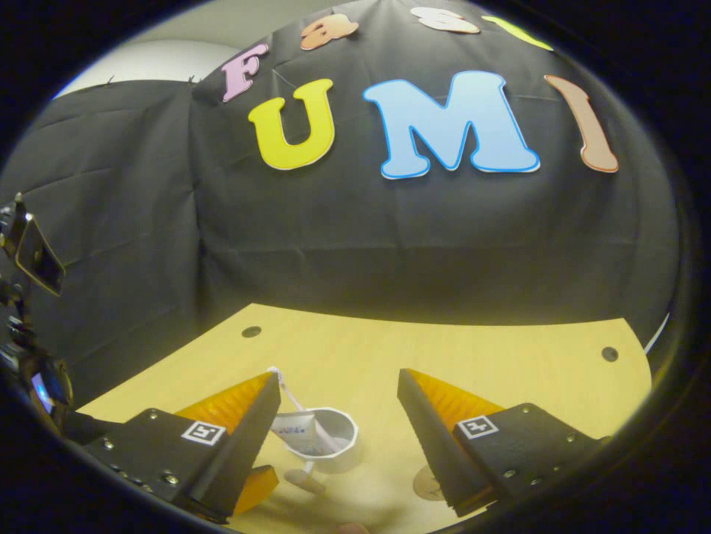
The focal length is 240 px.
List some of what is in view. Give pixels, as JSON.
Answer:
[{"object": "coaster", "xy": [426, 483]}, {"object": "cup", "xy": [327, 443]}]

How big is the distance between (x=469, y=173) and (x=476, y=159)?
0.042 metres

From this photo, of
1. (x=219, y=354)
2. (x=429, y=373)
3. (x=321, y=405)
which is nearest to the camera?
(x=321, y=405)

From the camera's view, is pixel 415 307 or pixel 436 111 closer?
pixel 436 111

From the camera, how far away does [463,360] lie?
40.3 cm

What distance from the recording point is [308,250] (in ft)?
2.203

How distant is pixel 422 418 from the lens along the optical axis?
0.095 meters

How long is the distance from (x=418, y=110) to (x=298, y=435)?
25.99 inches

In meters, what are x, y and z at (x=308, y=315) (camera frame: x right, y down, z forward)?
(-0.135, 0.160, 0.667)

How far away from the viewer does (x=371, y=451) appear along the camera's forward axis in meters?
0.234

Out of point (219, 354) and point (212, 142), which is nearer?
point (219, 354)

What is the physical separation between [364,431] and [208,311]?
97.8 cm

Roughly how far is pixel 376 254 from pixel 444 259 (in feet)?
0.544

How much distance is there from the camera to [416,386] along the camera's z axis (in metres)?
0.121

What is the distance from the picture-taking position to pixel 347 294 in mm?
661

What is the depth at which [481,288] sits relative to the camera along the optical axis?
0.493 metres

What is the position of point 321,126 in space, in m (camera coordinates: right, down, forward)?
(-0.083, -0.431, 0.533)

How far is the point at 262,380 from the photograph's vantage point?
124mm
